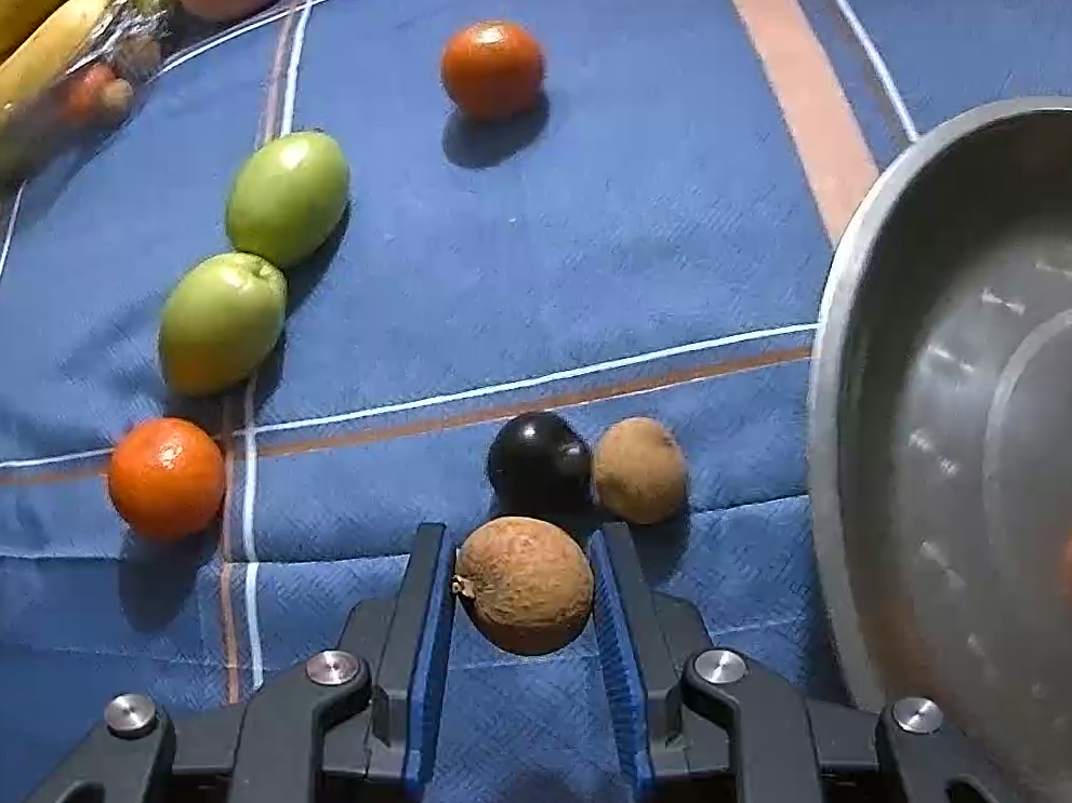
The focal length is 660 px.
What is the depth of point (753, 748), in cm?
6.3
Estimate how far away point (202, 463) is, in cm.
18.3
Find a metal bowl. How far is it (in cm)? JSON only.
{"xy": [1061, 325], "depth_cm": 15.2}
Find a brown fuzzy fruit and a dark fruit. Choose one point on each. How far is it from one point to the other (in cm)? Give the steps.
Brown fuzzy fruit: at (520, 578), depth ~ 10.7 cm
Dark fruit: at (539, 462), depth ~ 15.9 cm
Gap across the image ~ 1.4 cm
Depth gap = 15.9 - 10.7 = 5.2 cm
Total distance = sqrt(gap across the image**2 + depth gap**2) = sqrt(1.4**2 + 5.2**2) = 5.4 cm
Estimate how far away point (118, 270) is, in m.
0.25
